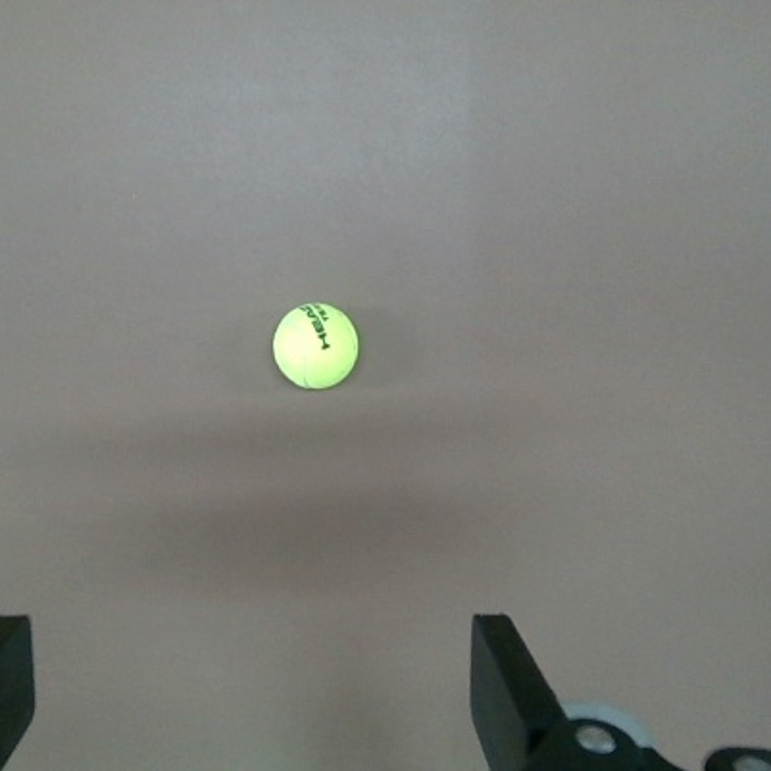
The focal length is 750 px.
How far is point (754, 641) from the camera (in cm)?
64.8
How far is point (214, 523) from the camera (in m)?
0.637
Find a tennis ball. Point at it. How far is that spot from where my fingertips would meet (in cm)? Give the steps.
Where the fingertips would meet: pixel (255, 630), depth ≈ 16.4 cm
Tennis ball: pixel (316, 335), depth ≈ 55.6 cm
Ahead = object depth - fingertip depth = 55.6 - 16.4 = 39.2 cm
Right of the fingertips ≈ 2.1 cm
Down from the fingertips ≈ -7.2 cm
Total distance = sqrt(ahead^2 + right^2 + down^2) = sqrt(39.2^2 + 2.1^2 + (-7.2)^2) = 39.9 cm
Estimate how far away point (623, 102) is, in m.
0.587
